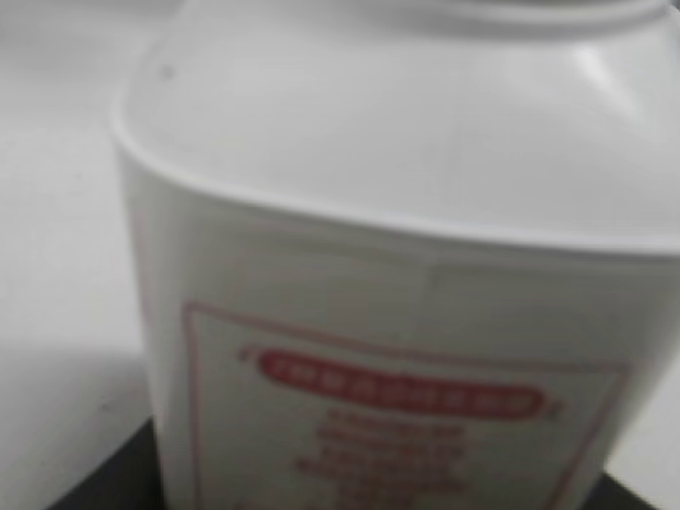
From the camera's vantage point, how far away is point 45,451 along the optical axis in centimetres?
12.6

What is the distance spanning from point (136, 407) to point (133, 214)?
6.9 centimetres

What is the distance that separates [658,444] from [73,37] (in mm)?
257

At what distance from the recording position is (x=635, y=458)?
0.147m

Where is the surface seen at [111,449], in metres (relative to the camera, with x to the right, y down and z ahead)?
(-0.047, 0.040, 0.129)

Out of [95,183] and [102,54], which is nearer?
[95,183]

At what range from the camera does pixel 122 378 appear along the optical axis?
142 millimetres

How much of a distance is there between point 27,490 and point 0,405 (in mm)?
21

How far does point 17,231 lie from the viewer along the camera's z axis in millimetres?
172

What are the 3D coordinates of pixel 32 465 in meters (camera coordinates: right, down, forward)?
(-0.060, 0.041, 0.124)

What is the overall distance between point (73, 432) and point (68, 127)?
0.122 metres

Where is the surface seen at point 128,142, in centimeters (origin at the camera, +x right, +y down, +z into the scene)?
(-7.0, -3.7, 20.8)

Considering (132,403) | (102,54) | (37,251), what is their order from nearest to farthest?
(132,403), (37,251), (102,54)

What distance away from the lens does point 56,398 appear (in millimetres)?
136

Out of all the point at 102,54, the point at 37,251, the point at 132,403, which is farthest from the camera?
the point at 102,54

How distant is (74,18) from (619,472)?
0.271m

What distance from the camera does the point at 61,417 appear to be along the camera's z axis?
13.3cm

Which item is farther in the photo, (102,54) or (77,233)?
(102,54)

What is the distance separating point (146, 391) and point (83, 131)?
0.367 ft

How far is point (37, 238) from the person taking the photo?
17.2 centimetres

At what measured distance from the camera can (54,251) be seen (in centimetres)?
16.9

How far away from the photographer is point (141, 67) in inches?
9.75
